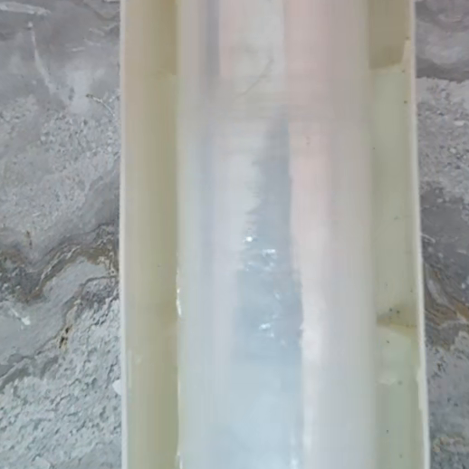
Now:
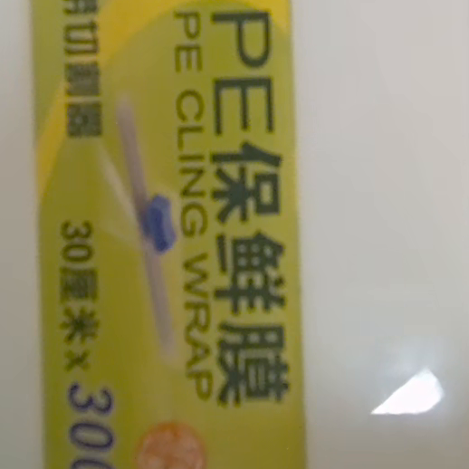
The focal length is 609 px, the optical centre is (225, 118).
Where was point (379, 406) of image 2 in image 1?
out of view
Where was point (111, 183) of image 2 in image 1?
out of view
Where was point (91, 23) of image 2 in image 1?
out of view
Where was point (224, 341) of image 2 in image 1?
out of view
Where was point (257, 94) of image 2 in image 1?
out of view
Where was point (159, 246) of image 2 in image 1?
out of view
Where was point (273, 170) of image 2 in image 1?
out of view
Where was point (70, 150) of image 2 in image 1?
out of view
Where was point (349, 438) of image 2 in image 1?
out of view
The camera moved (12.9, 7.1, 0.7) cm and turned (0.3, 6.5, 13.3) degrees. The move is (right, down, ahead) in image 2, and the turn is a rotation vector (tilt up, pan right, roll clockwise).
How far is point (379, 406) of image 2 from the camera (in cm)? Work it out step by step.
Same point in image 1: out of view, so can't triangulate
Depth ≈ 7.2 cm
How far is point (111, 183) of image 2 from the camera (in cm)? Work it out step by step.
Same point in image 1: out of view, so can't triangulate
Depth ≈ 7.2 cm
